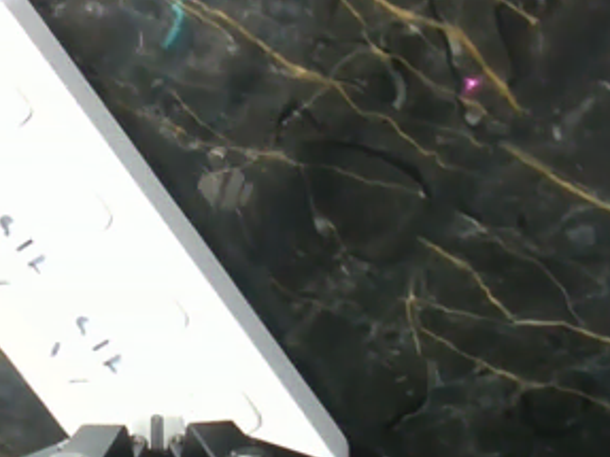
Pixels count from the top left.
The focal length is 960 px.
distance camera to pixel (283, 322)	13.5 inches
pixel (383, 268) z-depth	13.2 inches
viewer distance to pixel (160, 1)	11.9 inches
